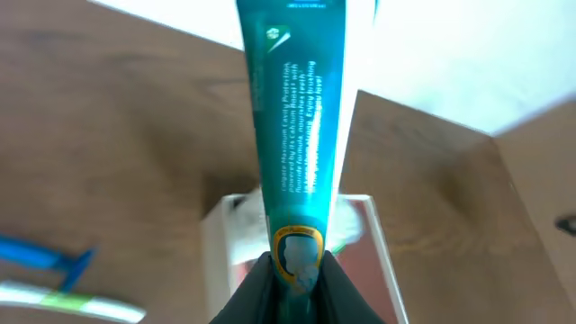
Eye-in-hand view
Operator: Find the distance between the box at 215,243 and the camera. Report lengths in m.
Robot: about 0.299 metres
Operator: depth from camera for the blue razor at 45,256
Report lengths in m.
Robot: about 0.253 metres
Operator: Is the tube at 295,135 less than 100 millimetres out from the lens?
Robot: yes
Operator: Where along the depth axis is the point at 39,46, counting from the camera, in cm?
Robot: about 34.4 centimetres
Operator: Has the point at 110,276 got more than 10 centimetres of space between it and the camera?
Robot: yes
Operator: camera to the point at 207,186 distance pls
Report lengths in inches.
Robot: about 14.6 inches
